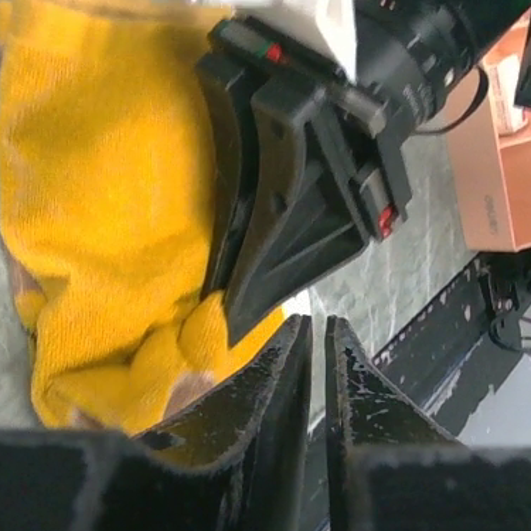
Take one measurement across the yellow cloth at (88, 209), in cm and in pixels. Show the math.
Physical span: about 8.2 cm
Endpoints: (1, 226), (211, 187)
Span in the image = sqrt((211 - 1)^2 + (226 - 187)^2) = 214 px
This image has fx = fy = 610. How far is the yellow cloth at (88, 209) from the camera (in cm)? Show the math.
Distance from the camera = focal length * physical span / span in the image = 610 * 8.2 / 214 = 23.4 cm
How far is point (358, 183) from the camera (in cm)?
24.0
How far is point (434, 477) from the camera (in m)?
0.032
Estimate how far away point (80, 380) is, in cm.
21.5
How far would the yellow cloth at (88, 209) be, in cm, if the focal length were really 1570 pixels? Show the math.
Distance from the camera = focal length * physical span / span in the image = 1570 * 8.2 / 214 = 60.2 cm
